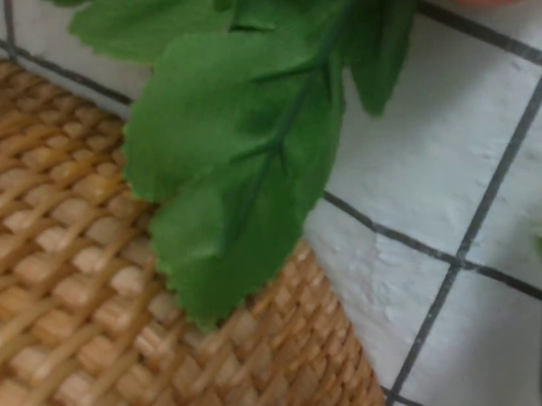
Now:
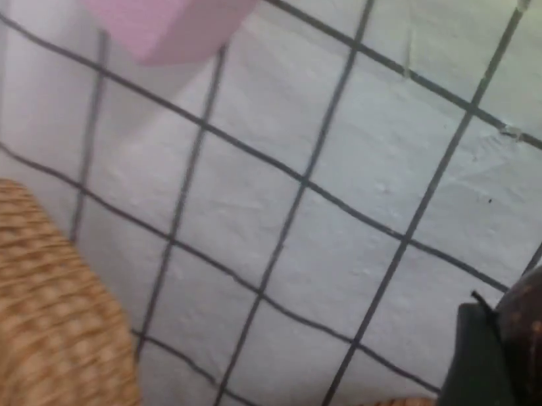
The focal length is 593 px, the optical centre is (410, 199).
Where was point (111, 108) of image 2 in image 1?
out of view
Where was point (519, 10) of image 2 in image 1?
out of view
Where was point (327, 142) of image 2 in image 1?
out of view
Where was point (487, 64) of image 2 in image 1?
out of view
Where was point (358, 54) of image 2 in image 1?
out of view
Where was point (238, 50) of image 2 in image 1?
out of view
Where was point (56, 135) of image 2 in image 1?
out of view
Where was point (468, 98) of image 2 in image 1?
out of view
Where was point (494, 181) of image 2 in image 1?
out of view
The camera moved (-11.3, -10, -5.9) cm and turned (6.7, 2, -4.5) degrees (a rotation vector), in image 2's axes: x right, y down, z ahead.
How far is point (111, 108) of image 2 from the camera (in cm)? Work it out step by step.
Match in image 1: out of view, so can't triangulate
Estimated depth ≈ 21.9 cm
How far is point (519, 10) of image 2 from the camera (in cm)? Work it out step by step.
Match in image 1: out of view, so can't triangulate
Estimated depth ≈ 16.6 cm
